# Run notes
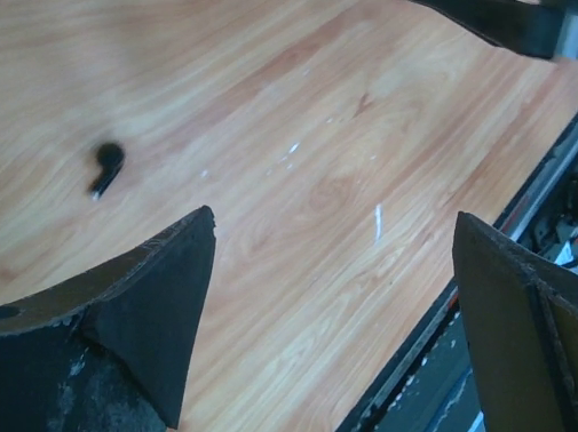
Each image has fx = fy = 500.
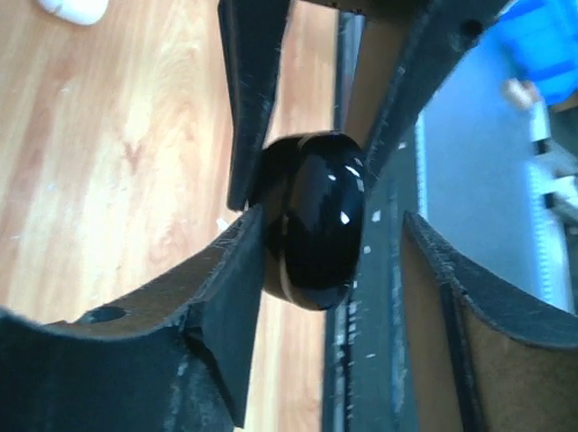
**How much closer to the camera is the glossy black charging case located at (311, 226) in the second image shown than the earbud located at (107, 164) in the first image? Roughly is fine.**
13 centimeters

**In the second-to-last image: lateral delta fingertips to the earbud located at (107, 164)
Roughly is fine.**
13 centimeters to the left

